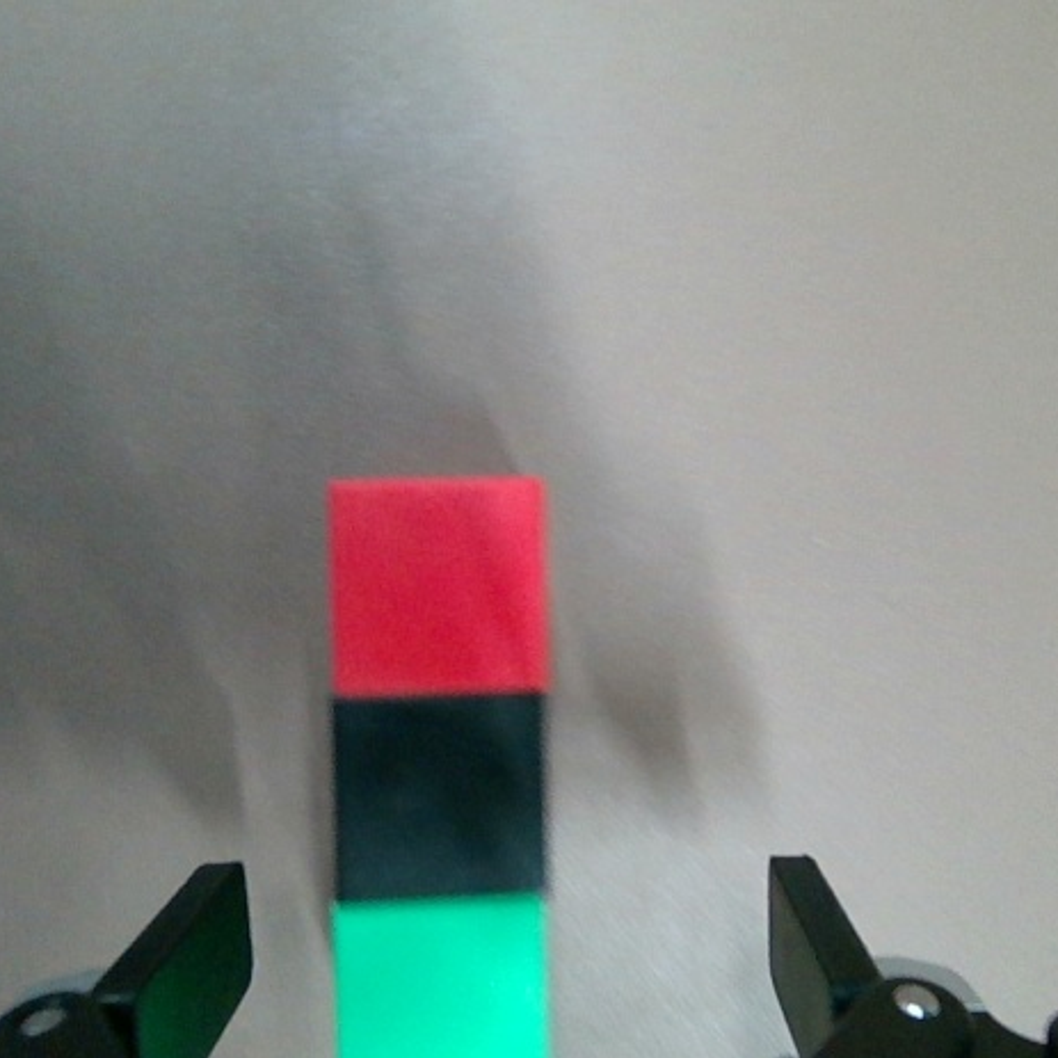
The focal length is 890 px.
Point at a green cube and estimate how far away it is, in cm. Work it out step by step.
Position in the image: (442, 976)
Edges: (340, 998), (545, 994)
Size in the image = sqrt((545 - 340)**2 + (998 - 994)**2) = 205 px
Actual size ~ 3.2 cm
Depth = focal length * actual size / size in the image = 890 * 3.2 / 205 = 13.9 cm
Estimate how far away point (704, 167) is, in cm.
18.5
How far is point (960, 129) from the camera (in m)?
0.191
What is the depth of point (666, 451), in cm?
18.3
